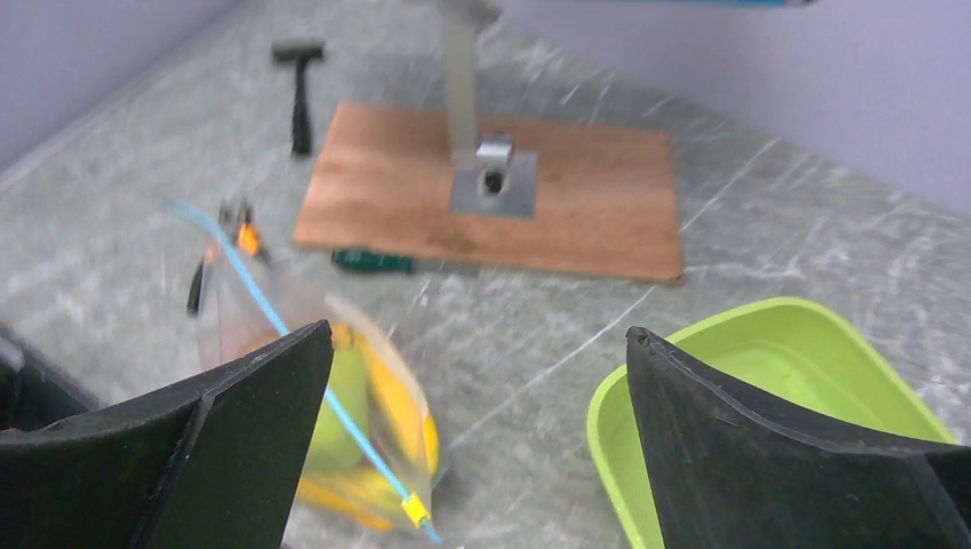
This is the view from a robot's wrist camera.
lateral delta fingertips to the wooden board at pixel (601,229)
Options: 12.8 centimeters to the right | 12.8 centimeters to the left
12.8 centimeters to the right

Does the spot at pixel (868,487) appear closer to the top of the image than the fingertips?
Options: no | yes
no

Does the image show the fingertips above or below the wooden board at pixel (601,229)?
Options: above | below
below

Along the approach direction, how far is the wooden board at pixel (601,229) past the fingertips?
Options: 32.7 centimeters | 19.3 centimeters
32.7 centimeters

